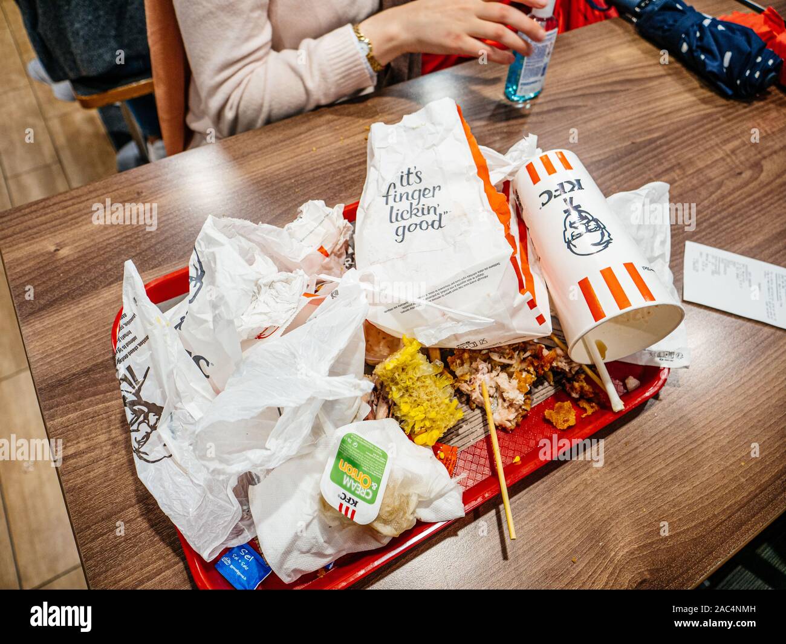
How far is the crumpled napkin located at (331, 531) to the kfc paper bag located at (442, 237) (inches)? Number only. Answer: 10
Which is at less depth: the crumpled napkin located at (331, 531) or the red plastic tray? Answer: crumpled napkin
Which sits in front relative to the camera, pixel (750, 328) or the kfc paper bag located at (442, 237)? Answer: kfc paper bag located at (442, 237)
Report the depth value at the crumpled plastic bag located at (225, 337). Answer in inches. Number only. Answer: 16
